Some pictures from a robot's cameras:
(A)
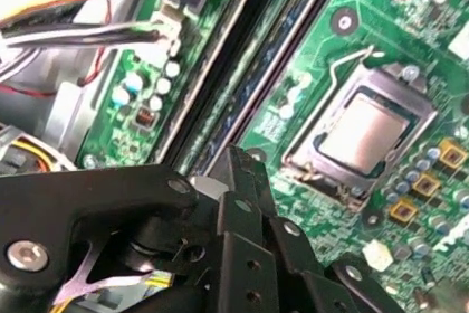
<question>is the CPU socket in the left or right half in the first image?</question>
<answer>right</answer>
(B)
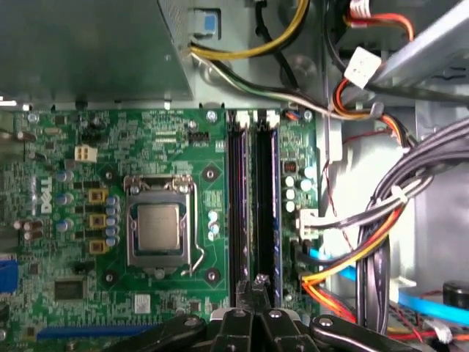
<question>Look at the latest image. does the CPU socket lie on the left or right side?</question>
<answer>left</answer>
